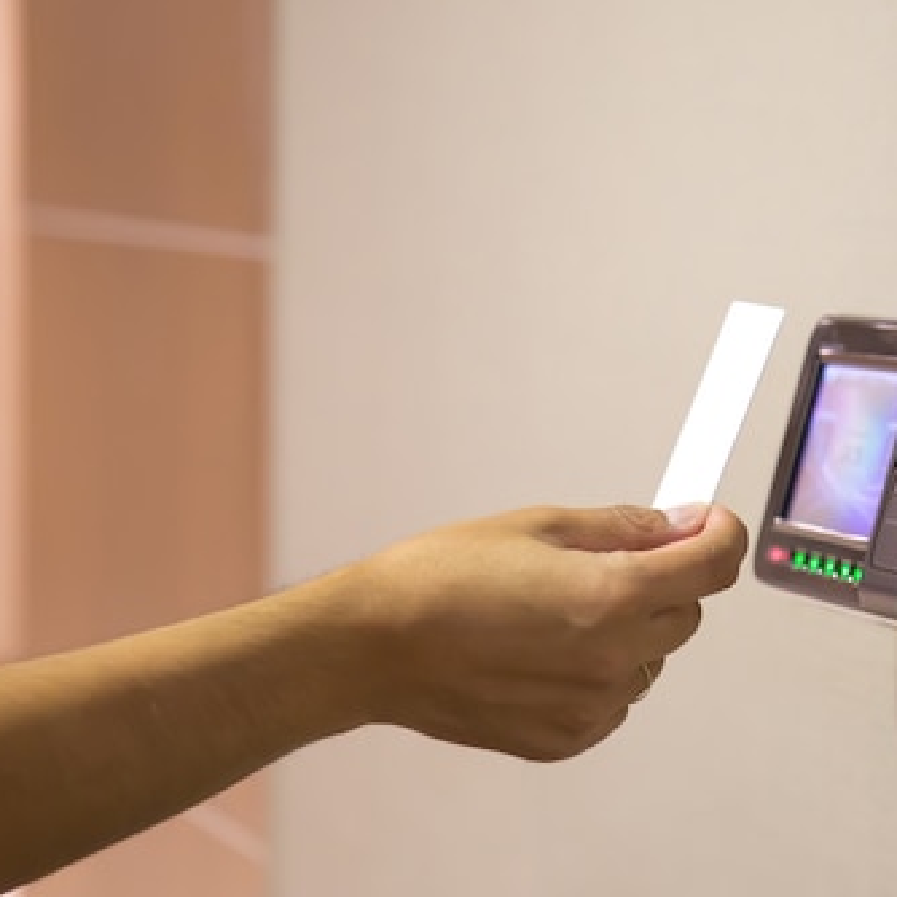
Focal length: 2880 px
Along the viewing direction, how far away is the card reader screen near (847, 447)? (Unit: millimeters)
Approximately 1143 mm.
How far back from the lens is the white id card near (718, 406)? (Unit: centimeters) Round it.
Approximately 113 cm.
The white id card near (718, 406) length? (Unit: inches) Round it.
Approximately 3 in.
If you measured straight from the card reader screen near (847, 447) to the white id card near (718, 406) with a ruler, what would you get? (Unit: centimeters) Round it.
Approximately 6 cm.
